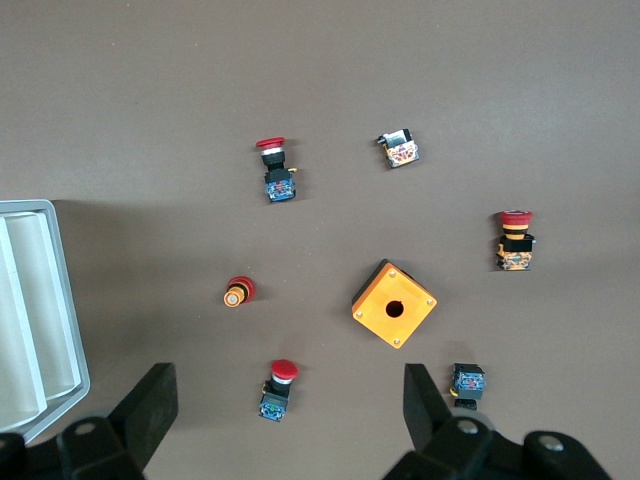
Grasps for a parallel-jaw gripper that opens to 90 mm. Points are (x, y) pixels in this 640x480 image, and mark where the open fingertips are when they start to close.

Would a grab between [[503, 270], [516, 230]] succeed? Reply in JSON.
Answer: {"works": false, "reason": "finger_hits_object"}

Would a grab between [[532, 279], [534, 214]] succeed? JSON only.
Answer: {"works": false, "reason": "slips"}

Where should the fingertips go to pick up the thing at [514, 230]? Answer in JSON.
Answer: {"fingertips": [[483, 241], [541, 237]]}

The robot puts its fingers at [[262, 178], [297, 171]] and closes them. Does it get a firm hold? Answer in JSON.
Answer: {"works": true}

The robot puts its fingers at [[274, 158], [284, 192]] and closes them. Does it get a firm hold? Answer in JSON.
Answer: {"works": false, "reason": "too_narrow"}

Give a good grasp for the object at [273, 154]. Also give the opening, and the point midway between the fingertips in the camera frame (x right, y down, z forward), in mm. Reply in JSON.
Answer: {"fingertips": [[258, 174], [298, 166]], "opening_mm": 54, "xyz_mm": [-57, -96, 502]}

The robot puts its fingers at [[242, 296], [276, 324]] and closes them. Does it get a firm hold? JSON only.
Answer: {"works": false, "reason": "finger_hits_object"}

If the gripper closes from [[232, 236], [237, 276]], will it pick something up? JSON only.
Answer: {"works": false, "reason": "misses"}

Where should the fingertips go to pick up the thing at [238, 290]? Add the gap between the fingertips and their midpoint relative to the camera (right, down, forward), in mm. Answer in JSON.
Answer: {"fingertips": [[218, 294], [260, 288]], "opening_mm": 58, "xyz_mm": [-111, 63, 516]}

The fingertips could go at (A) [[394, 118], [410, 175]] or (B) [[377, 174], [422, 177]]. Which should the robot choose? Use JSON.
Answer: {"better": "A", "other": "slips"}

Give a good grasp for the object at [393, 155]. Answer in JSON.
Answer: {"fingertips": [[376, 156], [419, 141]]}

